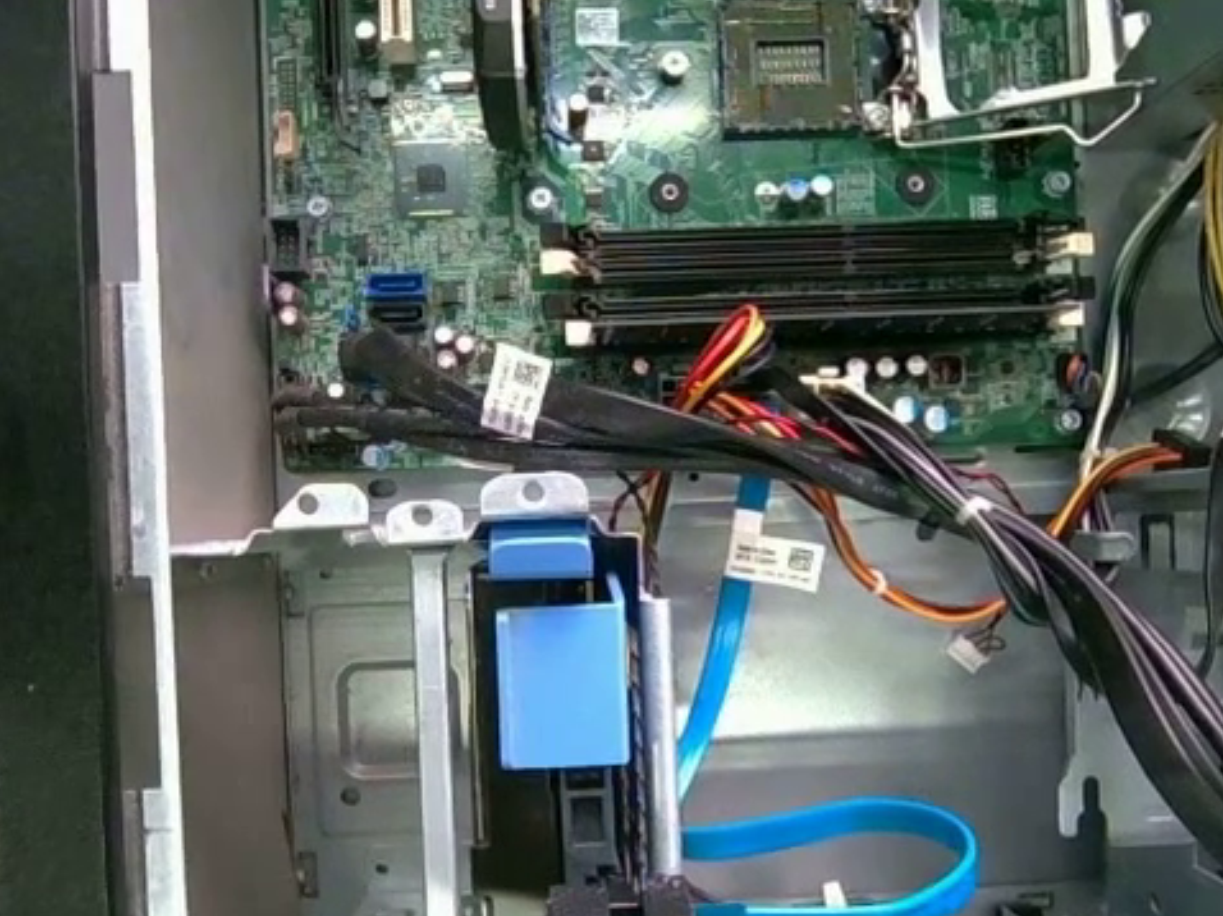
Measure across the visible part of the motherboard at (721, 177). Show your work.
True size ~ 24.2 cm
Endpoints: (269, 177), (1075, 177)
Apparent size = 1075 - 269 = 806 px
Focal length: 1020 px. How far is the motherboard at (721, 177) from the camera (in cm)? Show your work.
Distance from the camera = focal length * true size / apparent size = 1020 * 24.2 / 806 = 30.6 cm
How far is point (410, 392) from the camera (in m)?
0.247
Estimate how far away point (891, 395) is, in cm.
30.1
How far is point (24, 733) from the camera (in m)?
0.146
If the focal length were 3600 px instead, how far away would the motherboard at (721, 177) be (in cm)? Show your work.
Distance from the camera = focal length * true size / apparent size = 3600 * 24.2 / 806 = 108.1 cm
